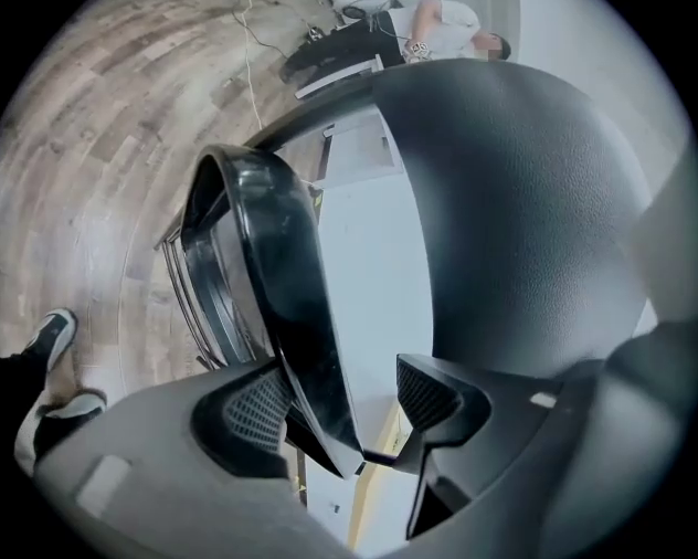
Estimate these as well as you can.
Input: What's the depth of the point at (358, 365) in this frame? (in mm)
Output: About 955 mm.
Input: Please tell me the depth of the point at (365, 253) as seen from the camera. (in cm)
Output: 105.8 cm, roughly.
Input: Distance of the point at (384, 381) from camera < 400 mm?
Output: No
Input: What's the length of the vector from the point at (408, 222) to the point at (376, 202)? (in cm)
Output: 27.7 cm or so.
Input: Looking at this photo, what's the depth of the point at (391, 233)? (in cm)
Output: Estimated at 101.2 cm.
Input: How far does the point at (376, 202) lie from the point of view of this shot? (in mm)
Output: Looks like 1089 mm.
